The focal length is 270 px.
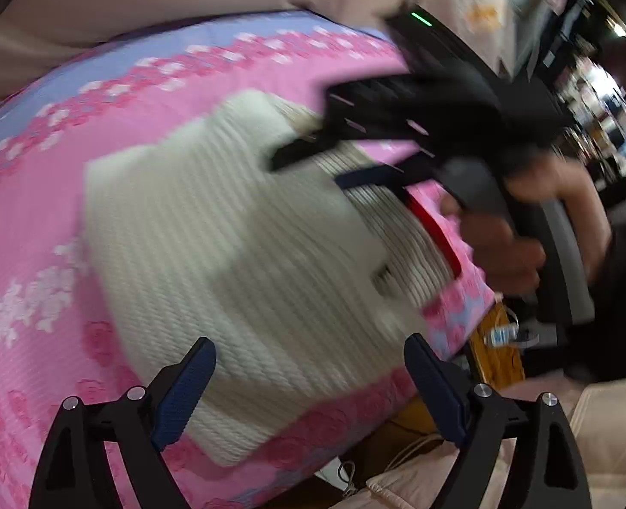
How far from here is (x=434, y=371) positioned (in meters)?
0.082

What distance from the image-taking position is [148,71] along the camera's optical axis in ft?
0.957

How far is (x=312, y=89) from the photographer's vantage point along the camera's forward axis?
36.3cm

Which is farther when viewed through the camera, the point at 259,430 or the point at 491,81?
the point at 259,430

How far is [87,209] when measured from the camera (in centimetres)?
16.9

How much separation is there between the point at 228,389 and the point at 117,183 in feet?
0.630

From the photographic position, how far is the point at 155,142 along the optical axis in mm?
244

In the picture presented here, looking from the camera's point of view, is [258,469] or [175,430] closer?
[175,430]

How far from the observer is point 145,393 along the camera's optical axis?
6.4 cm

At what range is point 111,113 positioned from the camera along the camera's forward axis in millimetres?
243

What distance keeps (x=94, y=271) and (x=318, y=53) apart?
0.540 m

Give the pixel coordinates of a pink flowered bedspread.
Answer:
[30,208]

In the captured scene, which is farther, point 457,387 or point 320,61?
point 320,61

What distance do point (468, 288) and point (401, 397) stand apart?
164 mm

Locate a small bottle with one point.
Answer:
[500, 335]

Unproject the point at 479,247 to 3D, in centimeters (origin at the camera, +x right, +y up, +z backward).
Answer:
(9.7, 0.5, -13.3)

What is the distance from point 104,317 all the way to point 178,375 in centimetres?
16.0

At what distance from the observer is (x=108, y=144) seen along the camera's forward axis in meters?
0.224

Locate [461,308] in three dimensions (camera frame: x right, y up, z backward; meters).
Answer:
(0.181, -0.063, -0.280)

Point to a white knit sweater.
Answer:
(223, 251)
